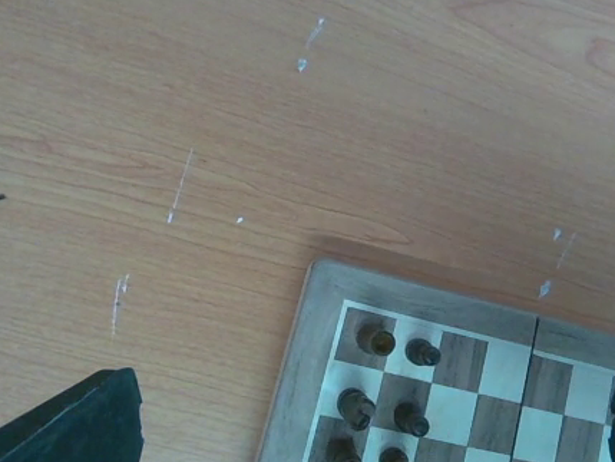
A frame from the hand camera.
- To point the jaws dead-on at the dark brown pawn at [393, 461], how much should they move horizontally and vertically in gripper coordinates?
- The gripper should go 0.4 in to the right and 7.3 in down.
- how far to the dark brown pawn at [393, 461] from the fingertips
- 9.3 in in a straight line.
